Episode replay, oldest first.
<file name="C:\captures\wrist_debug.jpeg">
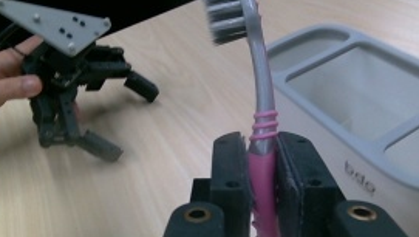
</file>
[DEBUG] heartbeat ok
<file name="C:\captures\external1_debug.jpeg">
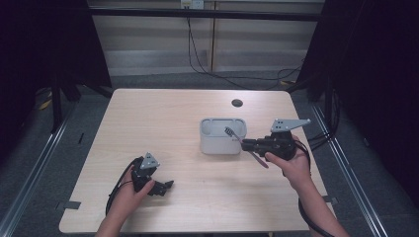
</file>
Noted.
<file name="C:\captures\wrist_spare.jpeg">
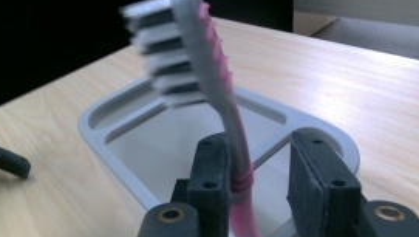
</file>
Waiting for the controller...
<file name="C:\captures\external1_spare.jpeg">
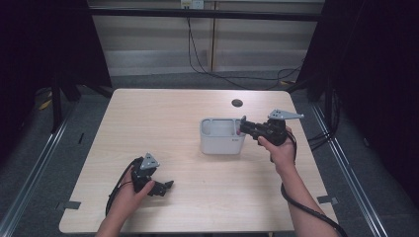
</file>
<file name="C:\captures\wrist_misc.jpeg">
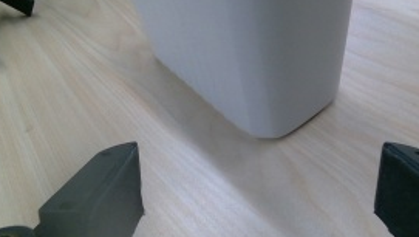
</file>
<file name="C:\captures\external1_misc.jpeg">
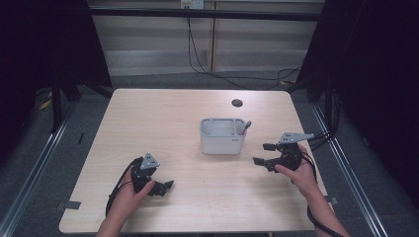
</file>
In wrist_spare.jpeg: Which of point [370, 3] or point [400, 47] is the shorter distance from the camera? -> point [370, 3]
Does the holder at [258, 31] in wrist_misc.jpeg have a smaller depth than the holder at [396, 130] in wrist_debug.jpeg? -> yes
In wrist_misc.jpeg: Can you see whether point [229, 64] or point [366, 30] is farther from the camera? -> point [366, 30]
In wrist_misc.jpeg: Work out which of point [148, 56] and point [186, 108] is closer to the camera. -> point [186, 108]
